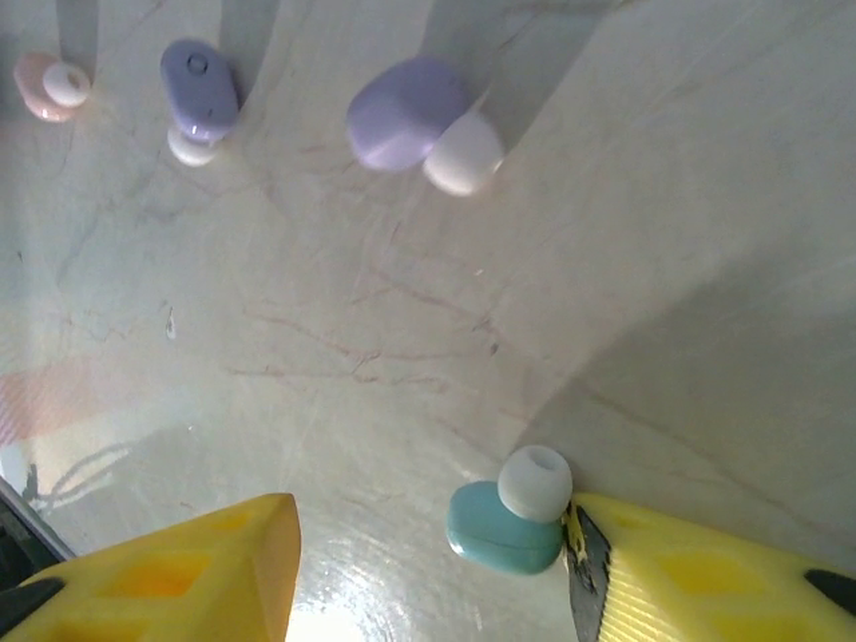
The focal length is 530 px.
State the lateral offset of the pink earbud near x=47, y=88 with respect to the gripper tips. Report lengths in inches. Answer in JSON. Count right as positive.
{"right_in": -4.7}
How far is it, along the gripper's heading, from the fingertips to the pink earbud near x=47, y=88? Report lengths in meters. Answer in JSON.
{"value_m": 0.109}
